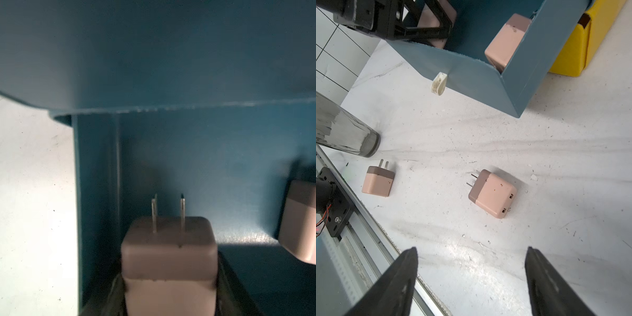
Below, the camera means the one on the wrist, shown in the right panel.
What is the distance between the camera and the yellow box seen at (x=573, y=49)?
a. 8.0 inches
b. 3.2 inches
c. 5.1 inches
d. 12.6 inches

a

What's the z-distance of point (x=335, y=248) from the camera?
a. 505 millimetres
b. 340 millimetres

b

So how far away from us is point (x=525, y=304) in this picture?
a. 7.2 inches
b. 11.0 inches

a

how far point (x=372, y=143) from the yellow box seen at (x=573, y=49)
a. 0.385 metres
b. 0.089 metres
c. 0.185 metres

a

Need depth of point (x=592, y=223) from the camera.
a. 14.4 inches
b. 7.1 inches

b

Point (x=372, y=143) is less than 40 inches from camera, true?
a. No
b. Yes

b

